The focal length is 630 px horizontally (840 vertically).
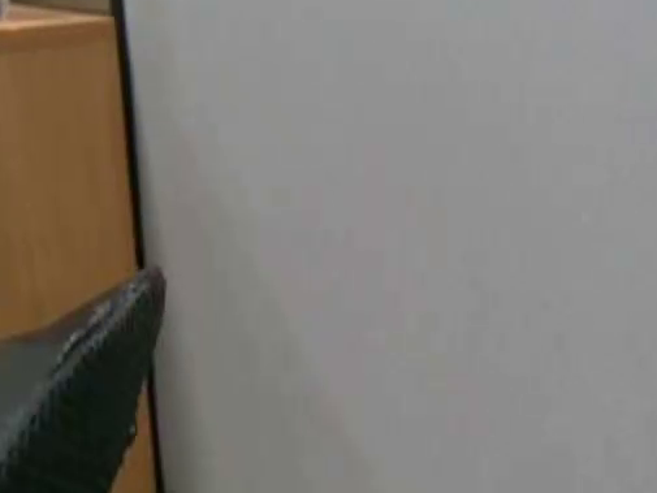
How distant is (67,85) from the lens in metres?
0.564

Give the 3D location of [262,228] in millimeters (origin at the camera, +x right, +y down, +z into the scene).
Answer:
(-57, -12, 567)

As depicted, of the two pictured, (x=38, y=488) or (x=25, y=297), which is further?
(x=25, y=297)

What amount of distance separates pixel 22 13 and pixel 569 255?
501mm

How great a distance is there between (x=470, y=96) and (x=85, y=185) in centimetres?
35.5

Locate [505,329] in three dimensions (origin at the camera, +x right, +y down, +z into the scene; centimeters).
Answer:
(13.1, 4.6, 45.6)

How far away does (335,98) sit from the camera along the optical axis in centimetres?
49.2

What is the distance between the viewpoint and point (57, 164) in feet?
1.861

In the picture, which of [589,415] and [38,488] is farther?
[589,415]

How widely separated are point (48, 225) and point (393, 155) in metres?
0.305

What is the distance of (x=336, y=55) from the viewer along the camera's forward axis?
48.3 centimetres

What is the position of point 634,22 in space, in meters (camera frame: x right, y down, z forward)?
(0.188, -0.103, 0.375)

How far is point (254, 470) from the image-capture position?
64.3 centimetres

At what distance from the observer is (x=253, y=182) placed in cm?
56.1

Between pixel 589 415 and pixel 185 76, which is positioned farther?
pixel 185 76

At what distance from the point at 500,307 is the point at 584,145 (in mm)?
106

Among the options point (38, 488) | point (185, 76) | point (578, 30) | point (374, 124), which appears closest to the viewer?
point (38, 488)

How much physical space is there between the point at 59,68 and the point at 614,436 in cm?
49.5

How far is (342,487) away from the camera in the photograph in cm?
57.7

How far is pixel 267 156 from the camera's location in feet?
1.784

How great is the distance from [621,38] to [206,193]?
0.368 metres

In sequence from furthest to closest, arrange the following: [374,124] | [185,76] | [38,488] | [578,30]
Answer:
[185,76] > [374,124] > [578,30] > [38,488]

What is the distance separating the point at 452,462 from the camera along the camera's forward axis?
508 millimetres
